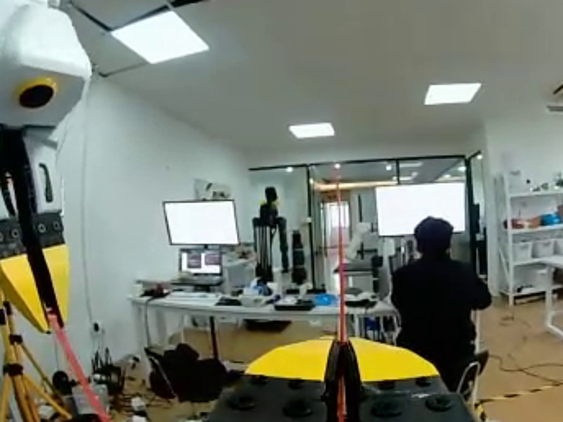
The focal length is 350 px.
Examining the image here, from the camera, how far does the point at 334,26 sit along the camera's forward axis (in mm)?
2212

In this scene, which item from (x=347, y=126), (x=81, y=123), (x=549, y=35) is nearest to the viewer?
(x=549, y=35)

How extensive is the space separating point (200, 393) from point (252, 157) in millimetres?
4205

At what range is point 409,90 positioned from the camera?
3352 mm

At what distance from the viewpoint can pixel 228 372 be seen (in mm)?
2673

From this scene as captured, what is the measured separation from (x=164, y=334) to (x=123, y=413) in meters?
0.86

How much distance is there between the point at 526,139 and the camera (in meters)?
3.92

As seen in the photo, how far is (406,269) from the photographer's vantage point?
5.212 feet

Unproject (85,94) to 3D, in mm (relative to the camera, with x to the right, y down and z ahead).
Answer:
(-1783, -978, 2587)

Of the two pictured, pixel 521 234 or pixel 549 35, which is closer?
pixel 549 35

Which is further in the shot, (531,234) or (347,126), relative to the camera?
(347,126)

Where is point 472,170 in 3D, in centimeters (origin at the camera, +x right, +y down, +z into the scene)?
(306.9, -63.5, 495.5)

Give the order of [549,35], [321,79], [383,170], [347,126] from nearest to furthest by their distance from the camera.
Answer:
[549,35] → [321,79] → [347,126] → [383,170]

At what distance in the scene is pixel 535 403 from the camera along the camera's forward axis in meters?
1.46

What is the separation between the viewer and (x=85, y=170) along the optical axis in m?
2.65

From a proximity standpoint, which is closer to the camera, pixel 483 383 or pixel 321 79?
pixel 483 383

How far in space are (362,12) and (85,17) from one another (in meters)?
1.94

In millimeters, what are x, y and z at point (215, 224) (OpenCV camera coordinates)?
(-508, 108, 2604)

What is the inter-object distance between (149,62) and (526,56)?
3.35 meters

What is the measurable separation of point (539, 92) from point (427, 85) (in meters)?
1.42

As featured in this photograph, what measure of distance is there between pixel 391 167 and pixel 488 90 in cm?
208.0

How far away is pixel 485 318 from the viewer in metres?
3.35

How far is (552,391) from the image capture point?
4.932 feet
